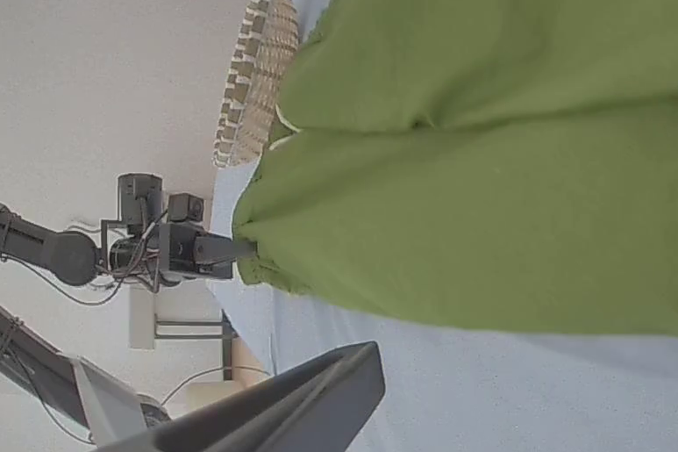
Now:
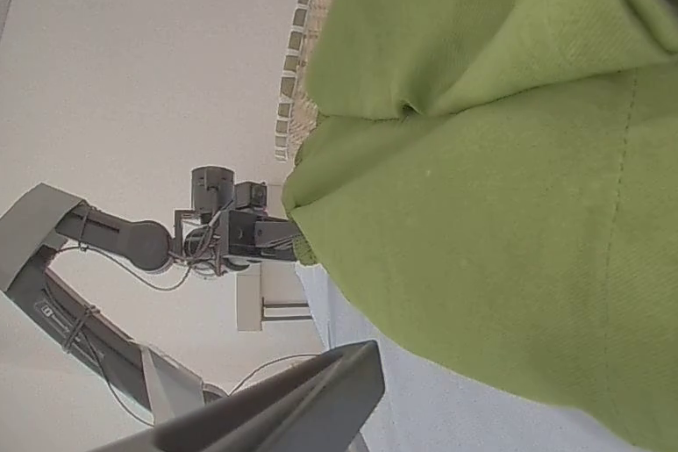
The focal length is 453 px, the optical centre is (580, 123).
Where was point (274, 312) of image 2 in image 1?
[172, 330]
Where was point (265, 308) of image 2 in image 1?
[159, 326]
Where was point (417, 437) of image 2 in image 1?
[410, 426]
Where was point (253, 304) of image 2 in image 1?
[146, 322]
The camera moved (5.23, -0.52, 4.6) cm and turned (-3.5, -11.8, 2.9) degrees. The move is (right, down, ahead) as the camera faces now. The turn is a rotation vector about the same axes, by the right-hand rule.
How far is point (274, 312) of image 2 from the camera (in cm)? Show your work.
In image 1: (172, 330)
Lens distortion: too large to triangulate
Estimated depth ≈ 281.3 cm
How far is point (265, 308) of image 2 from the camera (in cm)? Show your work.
In image 1: (159, 326)
Lens distortion: too large to triangulate
Estimated depth ≈ 277.2 cm
